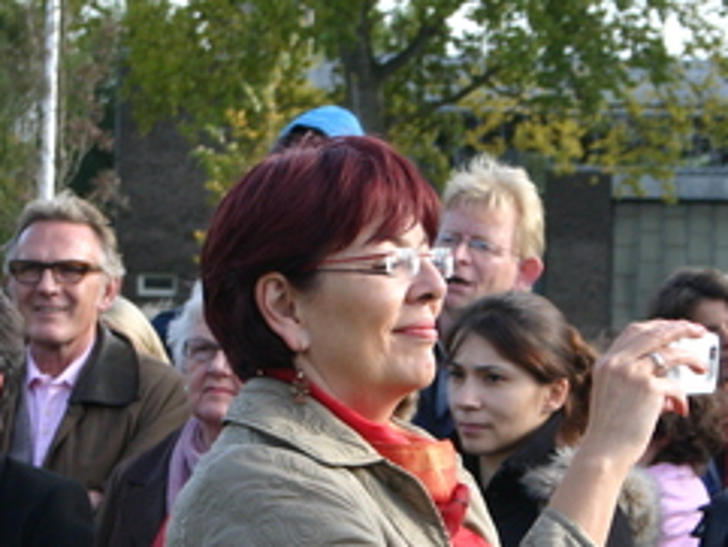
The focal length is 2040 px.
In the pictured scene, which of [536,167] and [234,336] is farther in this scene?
[536,167]

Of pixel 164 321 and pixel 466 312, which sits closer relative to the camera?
pixel 466 312

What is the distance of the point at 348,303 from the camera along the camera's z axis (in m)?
2.42

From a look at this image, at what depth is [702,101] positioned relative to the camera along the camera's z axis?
26746 mm

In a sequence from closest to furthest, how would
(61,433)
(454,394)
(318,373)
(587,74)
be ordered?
(318,373)
(454,394)
(61,433)
(587,74)

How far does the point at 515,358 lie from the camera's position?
4.69 meters

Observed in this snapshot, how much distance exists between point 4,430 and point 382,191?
325 centimetres

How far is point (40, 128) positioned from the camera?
31.8 m

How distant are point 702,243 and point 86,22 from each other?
17780 millimetres

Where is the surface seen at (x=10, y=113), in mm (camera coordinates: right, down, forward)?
(-6018, -2721, 35014)

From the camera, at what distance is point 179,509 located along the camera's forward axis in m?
2.38

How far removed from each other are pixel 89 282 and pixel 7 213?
84.8 feet

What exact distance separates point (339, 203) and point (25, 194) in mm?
30543

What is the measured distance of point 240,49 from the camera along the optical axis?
2396 centimetres

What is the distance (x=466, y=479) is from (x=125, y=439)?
3.26 m

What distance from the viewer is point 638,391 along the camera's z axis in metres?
2.33

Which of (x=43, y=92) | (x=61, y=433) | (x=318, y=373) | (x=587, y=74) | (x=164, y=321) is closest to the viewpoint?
(x=318, y=373)

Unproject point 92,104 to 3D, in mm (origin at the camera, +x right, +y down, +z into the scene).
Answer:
(-4729, -2938, 35742)

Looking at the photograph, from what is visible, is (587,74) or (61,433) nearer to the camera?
(61,433)

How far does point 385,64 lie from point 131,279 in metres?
19.7

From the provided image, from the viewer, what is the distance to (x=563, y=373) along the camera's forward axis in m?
4.72

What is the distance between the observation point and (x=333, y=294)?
7.96ft

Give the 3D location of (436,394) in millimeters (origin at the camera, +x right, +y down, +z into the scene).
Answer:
(199, 331, 5566)
